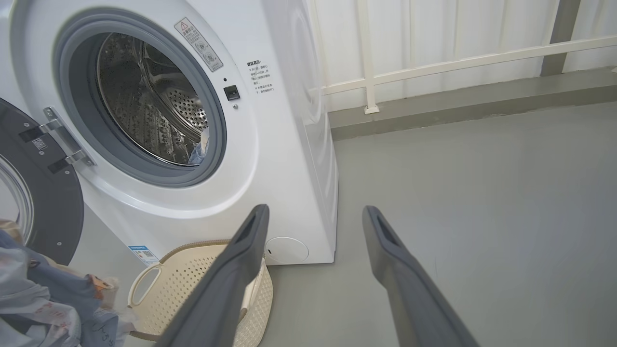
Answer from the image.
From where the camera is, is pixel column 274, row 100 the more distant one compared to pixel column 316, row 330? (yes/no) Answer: no
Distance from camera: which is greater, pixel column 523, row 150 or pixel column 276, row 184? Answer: pixel column 523, row 150
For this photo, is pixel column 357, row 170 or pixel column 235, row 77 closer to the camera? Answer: pixel column 235, row 77
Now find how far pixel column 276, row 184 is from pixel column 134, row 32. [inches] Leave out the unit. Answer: 13.3
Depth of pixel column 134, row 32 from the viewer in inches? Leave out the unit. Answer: 13.9
